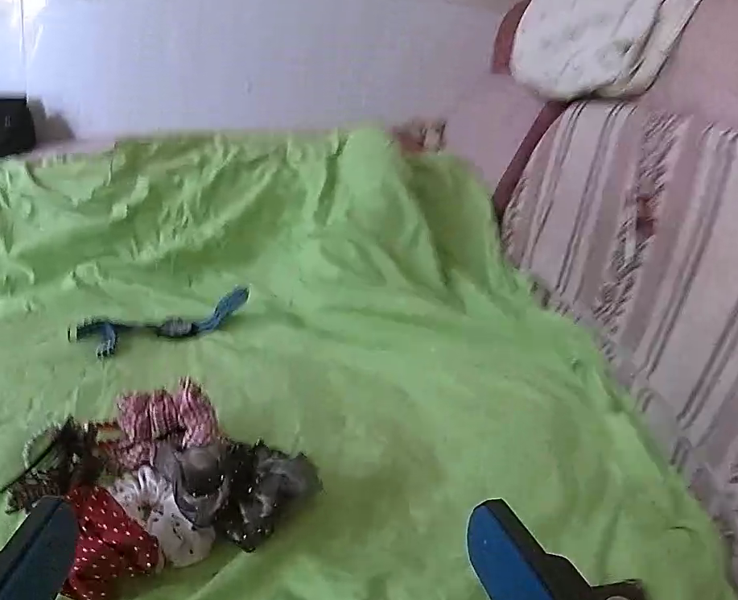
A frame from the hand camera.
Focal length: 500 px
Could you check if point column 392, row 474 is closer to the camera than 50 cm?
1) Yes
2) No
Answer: 1)
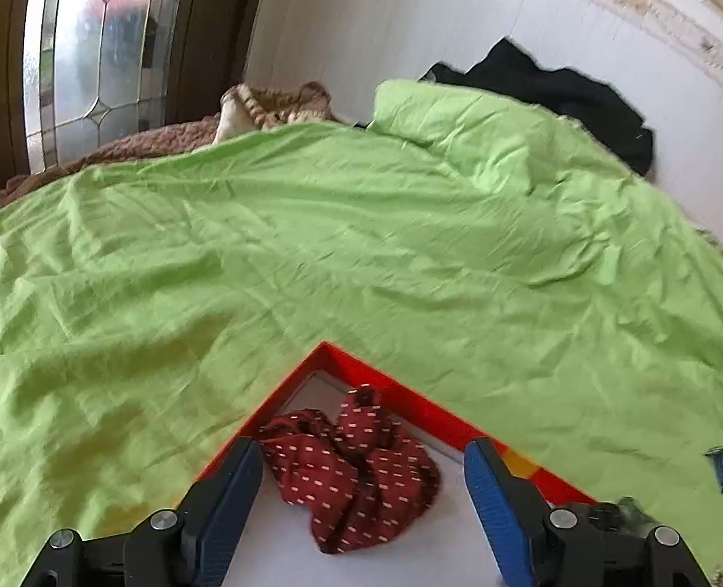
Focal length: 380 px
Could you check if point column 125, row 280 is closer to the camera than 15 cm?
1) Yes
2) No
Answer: 2)
